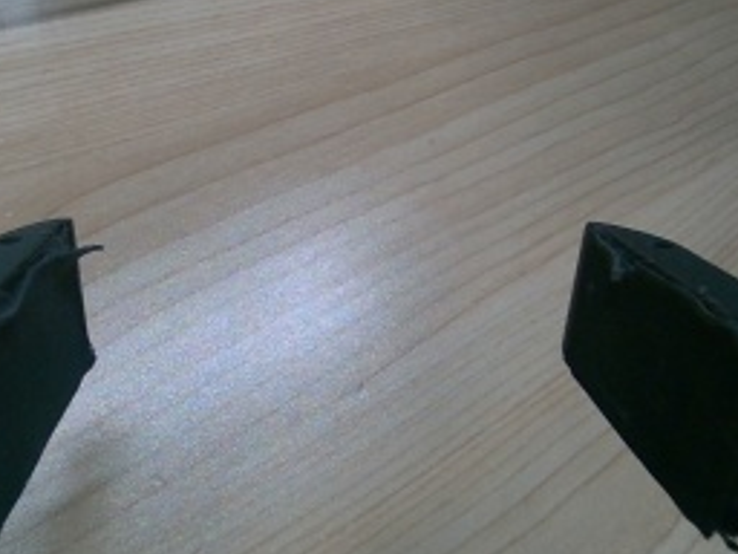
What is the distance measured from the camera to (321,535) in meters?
0.130

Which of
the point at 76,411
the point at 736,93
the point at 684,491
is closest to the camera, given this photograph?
the point at 684,491

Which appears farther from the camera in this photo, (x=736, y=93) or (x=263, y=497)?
(x=736, y=93)

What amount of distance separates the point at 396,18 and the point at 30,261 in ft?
0.571

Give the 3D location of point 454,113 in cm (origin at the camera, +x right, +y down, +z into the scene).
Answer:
(2.7, -5.2, 20.6)

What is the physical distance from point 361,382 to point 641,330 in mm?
74

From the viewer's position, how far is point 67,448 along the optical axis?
0.121 m

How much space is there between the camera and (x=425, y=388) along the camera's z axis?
0.154m

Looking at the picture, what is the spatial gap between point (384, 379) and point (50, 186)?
0.096m

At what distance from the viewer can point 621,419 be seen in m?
0.095

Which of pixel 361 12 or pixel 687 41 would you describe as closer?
pixel 361 12

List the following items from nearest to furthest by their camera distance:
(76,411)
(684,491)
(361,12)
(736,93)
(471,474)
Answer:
(684,491), (76,411), (471,474), (361,12), (736,93)

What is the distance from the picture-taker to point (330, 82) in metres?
0.195

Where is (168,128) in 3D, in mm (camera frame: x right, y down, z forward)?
(-56, -41, 168)

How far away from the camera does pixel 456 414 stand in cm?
15.3

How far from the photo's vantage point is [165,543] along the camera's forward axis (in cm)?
11.9

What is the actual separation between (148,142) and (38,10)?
0.059 meters

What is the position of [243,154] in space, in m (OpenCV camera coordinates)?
(-0.035, -0.034, 0.171)

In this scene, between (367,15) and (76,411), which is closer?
(76,411)

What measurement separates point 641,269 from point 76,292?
0.084 m

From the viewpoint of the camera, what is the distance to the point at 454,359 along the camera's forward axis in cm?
16.0

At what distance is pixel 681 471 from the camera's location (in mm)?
84
